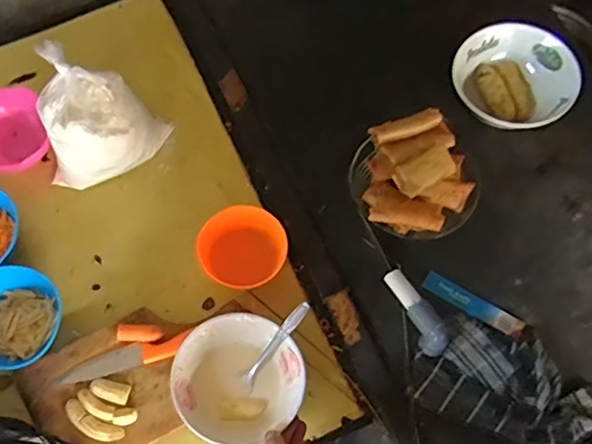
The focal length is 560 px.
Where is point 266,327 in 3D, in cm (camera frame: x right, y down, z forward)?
(-3.8, 13.2, 68.9)

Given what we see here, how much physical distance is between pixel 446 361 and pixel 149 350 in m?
0.374

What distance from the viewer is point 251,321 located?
27.01 inches

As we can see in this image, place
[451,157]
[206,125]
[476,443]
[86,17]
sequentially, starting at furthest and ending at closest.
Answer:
1. [86,17]
2. [206,125]
3. [451,157]
4. [476,443]

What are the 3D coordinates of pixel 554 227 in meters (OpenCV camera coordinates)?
(0.351, 0.013, 0.828)

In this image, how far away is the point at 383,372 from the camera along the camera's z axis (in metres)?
0.715

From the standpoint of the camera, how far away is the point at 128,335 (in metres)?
0.706

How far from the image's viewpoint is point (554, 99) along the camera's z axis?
874mm

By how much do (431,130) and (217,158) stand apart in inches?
12.05

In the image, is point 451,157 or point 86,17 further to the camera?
point 86,17

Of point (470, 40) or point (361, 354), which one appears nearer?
point (361, 354)

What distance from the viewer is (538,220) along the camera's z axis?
2.703 ft

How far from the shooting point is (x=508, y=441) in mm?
683

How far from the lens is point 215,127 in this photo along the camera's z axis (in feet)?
2.943

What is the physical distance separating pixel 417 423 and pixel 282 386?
172 mm

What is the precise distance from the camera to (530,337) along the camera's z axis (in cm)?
75.5

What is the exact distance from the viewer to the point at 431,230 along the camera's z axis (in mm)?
734

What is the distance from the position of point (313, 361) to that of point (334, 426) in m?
0.089

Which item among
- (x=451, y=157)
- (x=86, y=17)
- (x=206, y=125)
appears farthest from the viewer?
(x=86, y=17)

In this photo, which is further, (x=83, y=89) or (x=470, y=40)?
(x=470, y=40)

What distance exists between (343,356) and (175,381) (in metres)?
0.222

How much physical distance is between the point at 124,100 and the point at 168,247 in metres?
0.204

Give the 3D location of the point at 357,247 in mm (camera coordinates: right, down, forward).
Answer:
(81, 38, 783)
